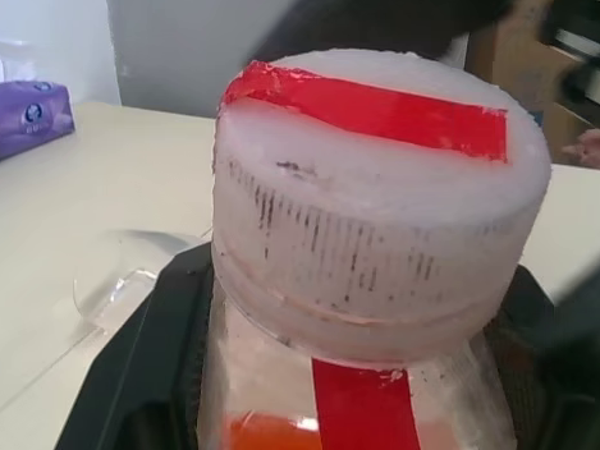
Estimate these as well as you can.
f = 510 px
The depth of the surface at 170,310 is 6.8 cm.
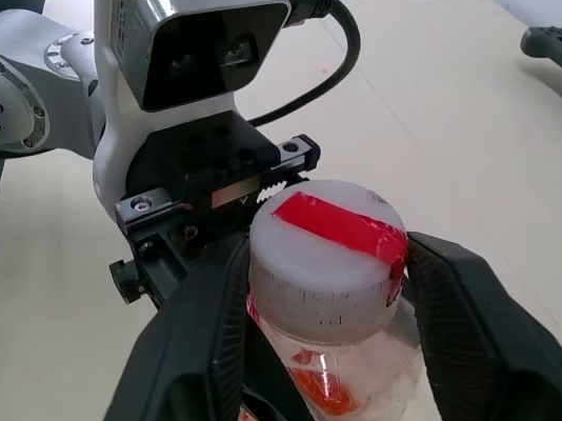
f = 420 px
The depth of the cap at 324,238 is 9.7 cm.
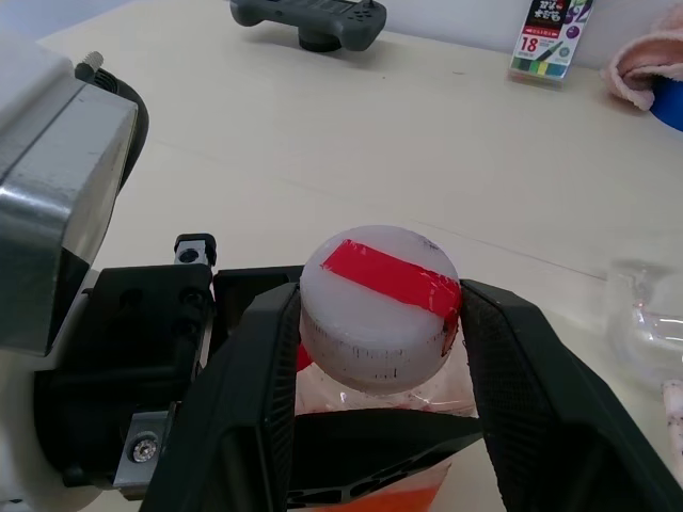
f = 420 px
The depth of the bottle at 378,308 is 9.3 cm.
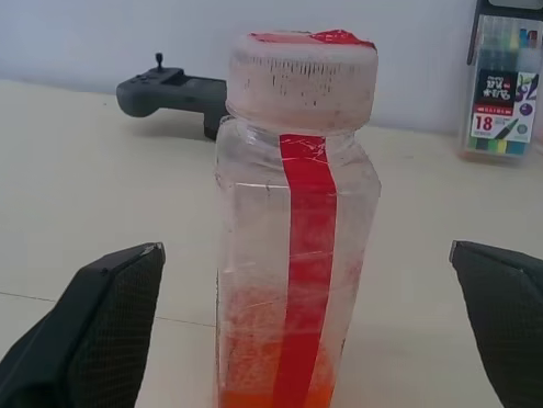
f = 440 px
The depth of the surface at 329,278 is 11.4 cm.
